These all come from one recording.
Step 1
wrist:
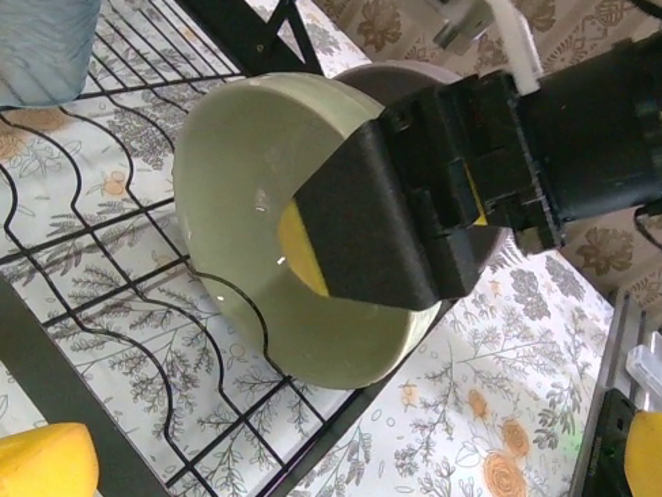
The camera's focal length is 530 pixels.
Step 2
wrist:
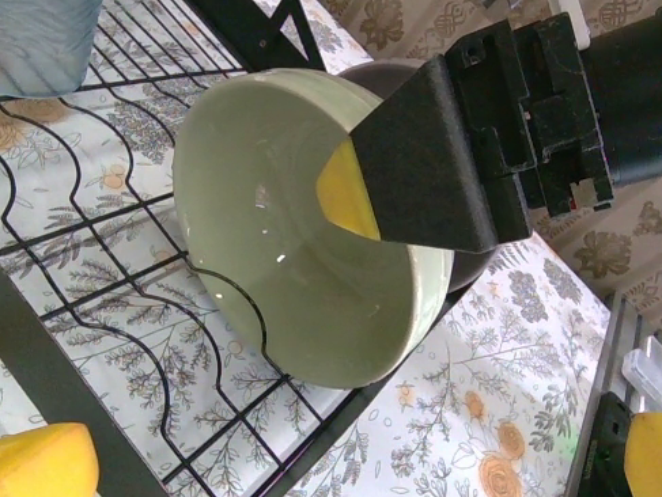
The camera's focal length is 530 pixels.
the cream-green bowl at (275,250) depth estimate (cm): 30.0
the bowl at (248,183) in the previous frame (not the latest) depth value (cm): 28.9
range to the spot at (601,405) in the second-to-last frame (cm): 48.3
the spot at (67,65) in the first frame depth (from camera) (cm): 30.4
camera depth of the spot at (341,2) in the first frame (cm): 73.2
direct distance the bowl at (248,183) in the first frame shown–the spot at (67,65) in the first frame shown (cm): 12.7
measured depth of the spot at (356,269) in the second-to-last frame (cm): 16.9
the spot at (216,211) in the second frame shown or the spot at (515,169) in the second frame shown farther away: spot at (216,211) in the second frame shown
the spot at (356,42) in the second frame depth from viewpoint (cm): 74.1
